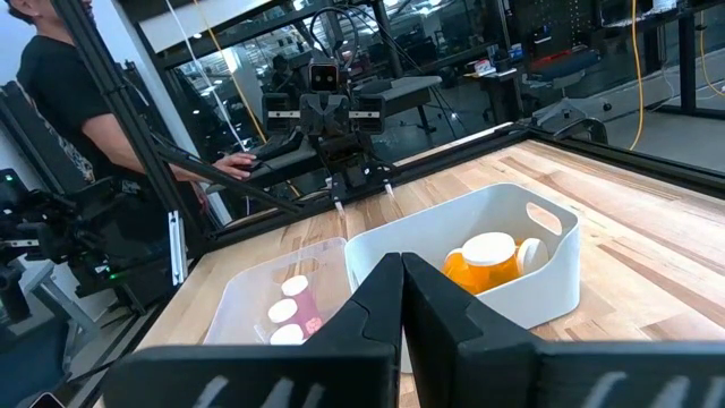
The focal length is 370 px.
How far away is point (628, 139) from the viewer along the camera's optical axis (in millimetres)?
2789

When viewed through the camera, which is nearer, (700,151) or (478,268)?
(478,268)

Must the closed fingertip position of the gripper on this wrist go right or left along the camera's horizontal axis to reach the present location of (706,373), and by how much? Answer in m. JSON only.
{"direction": "right", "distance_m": 0.021}

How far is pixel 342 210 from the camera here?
2.397ft

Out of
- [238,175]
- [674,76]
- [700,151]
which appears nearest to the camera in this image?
[238,175]

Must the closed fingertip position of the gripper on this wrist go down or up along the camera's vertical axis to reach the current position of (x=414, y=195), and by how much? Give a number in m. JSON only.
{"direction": "up", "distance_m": 0.037}

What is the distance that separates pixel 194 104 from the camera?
360.8 centimetres

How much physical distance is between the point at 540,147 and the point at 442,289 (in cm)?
70.1

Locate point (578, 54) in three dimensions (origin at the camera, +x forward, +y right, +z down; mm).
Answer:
(2321, 1324, -960)

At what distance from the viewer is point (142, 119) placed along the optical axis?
674mm

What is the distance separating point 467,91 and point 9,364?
3364 mm

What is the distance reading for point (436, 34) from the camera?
3.214 m

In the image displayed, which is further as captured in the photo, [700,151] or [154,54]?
[154,54]

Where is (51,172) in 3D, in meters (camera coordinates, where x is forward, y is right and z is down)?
(2.286, -2.014, -0.205)

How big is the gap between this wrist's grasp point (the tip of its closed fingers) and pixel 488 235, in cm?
25.4

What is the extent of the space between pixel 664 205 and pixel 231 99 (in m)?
3.771

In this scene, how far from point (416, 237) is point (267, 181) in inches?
31.38

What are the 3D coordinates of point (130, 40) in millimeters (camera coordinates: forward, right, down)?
(3276, -2168, -1491)

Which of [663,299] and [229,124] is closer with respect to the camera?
[663,299]

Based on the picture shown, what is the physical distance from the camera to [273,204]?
75.6cm

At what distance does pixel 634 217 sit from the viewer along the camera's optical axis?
0.403 meters

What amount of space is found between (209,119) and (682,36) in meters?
4.085

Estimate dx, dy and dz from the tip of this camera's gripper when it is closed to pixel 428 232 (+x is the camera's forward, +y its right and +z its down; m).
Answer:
(0.306, 0.055, 0.013)

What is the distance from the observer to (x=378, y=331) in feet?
0.202

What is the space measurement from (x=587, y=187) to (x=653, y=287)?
22.0 centimetres

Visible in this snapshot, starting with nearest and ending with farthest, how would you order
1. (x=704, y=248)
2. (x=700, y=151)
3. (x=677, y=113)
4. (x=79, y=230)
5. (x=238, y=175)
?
(x=704, y=248) < (x=79, y=230) < (x=238, y=175) < (x=700, y=151) < (x=677, y=113)

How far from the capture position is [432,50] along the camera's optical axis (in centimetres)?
325.3
